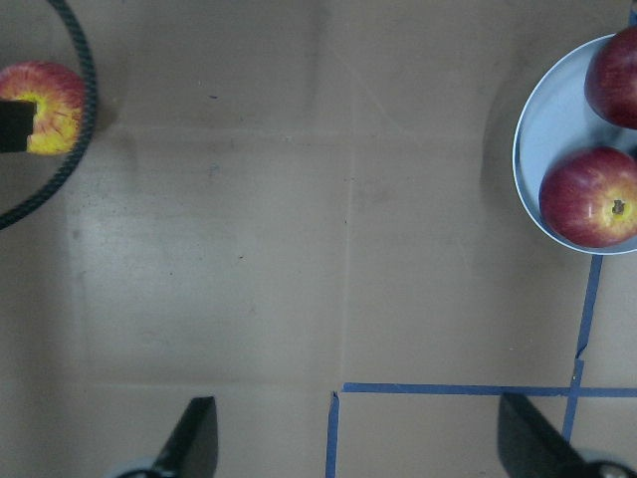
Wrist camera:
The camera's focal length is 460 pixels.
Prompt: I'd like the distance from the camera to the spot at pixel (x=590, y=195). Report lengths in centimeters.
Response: 34.4 centimeters

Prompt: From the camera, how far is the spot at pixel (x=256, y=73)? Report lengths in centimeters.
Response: 38.6 centimeters

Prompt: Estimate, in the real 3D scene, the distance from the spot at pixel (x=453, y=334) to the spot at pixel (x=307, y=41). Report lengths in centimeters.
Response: 29.6 centimeters

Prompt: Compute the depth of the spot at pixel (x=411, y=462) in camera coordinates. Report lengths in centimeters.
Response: 47.0 centimeters

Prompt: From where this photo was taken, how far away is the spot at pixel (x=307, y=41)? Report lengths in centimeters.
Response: 38.1 centimeters

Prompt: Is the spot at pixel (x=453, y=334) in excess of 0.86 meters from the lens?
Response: no

